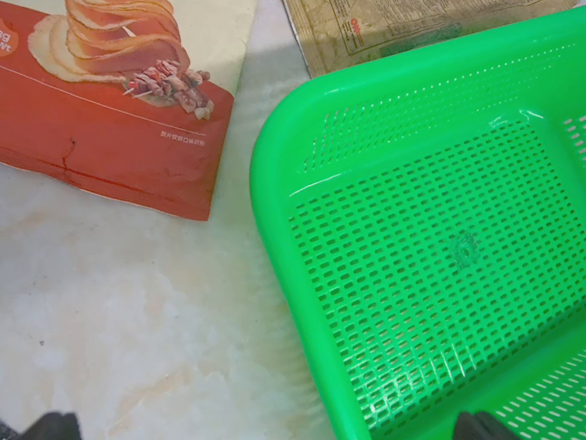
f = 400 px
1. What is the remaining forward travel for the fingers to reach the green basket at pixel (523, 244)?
22.9 cm along the approach axis.
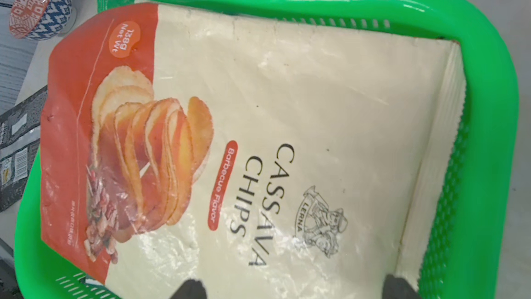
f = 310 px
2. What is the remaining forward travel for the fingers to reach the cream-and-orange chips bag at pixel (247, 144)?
9.2 cm along the approach axis.
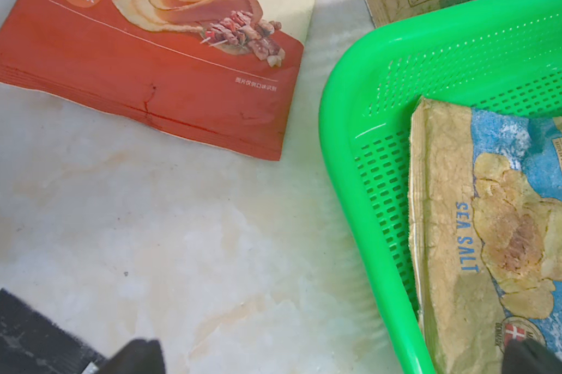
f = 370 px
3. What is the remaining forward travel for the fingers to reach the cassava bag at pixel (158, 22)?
20.8 cm along the approach axis.
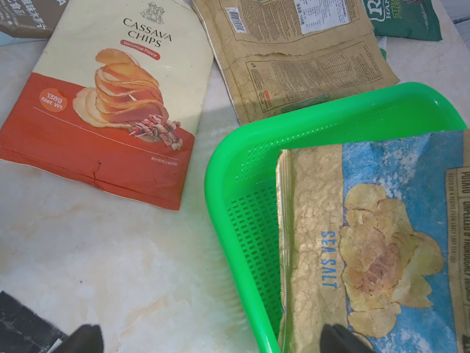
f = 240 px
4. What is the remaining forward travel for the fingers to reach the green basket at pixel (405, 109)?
27.6 cm along the approach axis.
